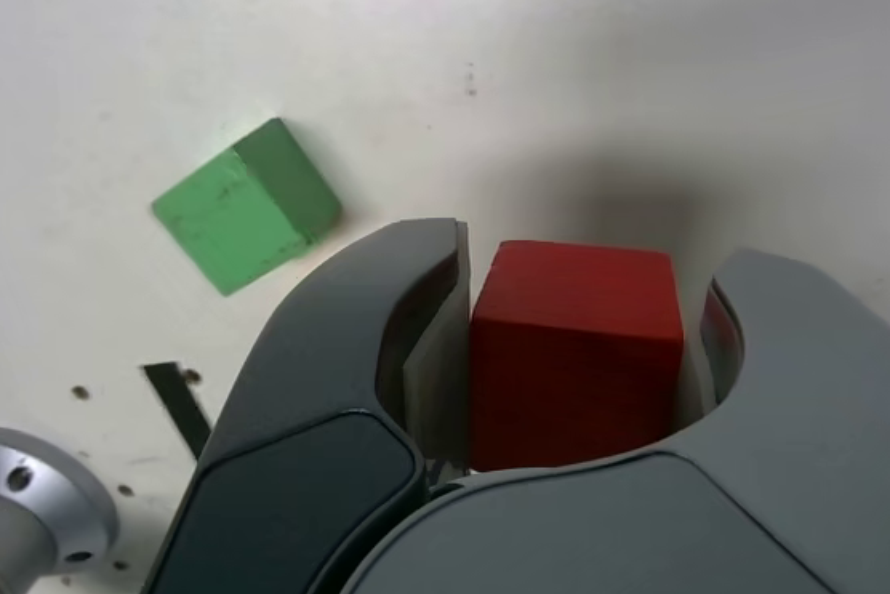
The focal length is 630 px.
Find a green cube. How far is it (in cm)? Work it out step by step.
Pixel: (256, 207)
Edges: (189, 254), (313, 167)
Apparent size = sqrt((313 - 189)^2 + (254 - 167)^2) = 151 px
Real size ≈ 5.5 cm
Distance = focal length * real size / apparent size = 630 * 5.5 / 151 = 22.9 cm
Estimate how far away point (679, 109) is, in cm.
21.1
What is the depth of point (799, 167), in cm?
21.5
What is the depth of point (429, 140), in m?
0.23
